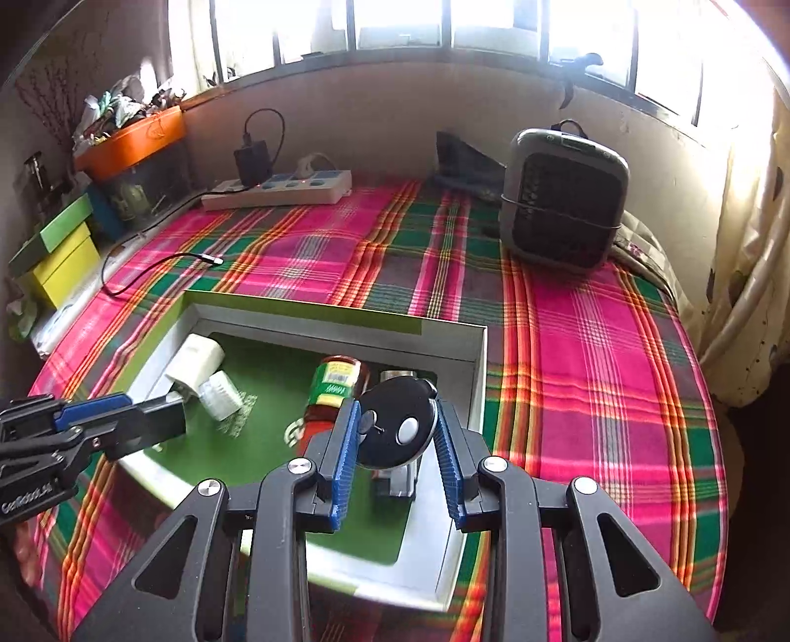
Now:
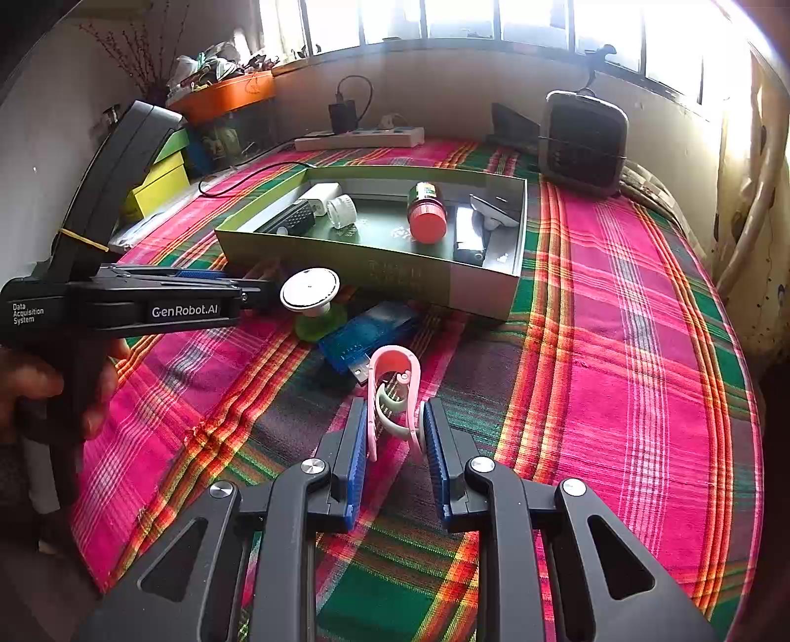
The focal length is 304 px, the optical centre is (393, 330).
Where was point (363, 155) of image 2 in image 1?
[273, 225]
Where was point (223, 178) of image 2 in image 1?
[128, 256]
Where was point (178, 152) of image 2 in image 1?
[82, 223]
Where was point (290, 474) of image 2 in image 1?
on the gripper
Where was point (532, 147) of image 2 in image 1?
[489, 192]
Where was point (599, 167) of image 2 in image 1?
[585, 241]
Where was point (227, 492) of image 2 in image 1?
on the gripper
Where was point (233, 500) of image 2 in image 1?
on the gripper
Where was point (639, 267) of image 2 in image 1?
[628, 424]
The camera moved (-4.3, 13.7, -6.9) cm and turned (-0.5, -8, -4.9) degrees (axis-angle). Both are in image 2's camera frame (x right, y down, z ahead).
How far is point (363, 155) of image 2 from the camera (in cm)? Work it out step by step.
In image 1: (273, 225)
Lens distortion: too large to triangulate
Estimated depth ~ 43.7 cm
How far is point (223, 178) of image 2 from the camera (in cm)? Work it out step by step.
In image 1: (128, 256)
Lens distortion: too large to triangulate
Estimated depth ~ 48.1 cm
